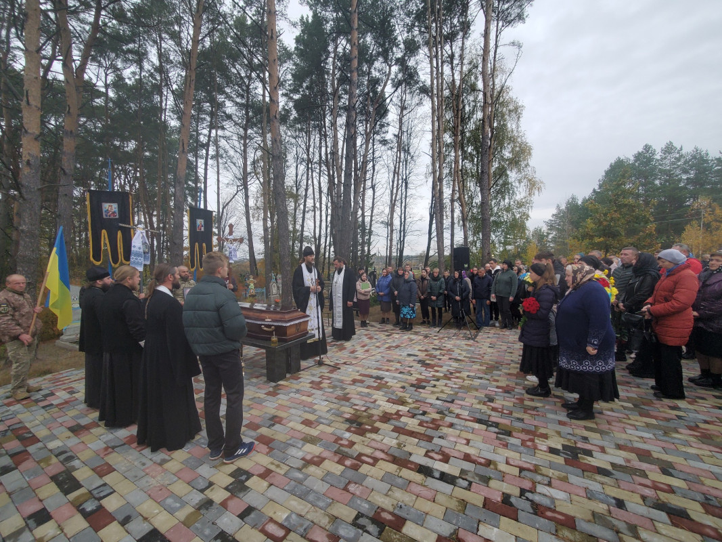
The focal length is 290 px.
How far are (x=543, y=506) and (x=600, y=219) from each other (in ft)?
84.2

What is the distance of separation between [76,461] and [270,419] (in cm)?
166

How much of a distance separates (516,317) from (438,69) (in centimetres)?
976

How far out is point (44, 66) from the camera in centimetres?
800

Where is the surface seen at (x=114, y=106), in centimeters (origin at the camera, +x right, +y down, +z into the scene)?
(-1172, -779, 1384)

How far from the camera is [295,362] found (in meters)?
4.71

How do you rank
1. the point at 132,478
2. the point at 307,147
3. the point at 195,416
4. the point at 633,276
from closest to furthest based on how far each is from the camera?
the point at 132,478 < the point at 195,416 < the point at 633,276 < the point at 307,147

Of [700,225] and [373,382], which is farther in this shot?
[700,225]

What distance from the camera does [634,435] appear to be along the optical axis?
2.90 m

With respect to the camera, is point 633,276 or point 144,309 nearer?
point 144,309

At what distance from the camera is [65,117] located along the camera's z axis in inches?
263

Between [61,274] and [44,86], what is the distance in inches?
333

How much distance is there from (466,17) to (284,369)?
13.9m

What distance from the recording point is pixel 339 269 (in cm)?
655

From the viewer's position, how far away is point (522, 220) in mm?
17891

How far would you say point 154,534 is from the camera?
6.08ft

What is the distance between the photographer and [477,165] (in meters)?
16.3

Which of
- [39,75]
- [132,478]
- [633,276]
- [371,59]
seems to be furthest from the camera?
[371,59]

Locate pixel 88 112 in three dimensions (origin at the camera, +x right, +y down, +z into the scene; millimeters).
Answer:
(-11406, -6625, 12234)

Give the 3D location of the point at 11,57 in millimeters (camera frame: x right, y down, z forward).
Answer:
(-9541, -5815, 7973)

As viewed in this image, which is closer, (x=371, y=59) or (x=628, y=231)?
(x=371, y=59)

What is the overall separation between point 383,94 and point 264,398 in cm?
1312

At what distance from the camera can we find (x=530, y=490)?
2.19m
